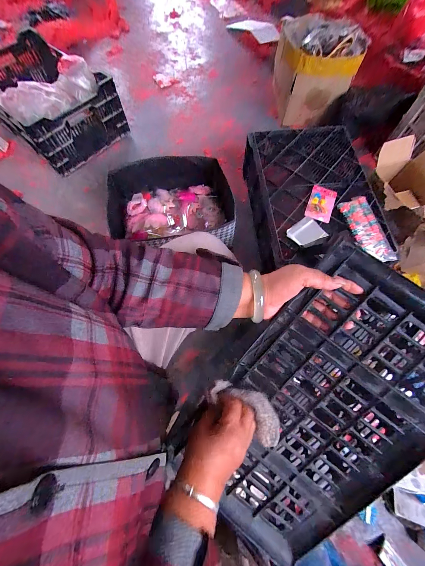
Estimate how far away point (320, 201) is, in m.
0.736
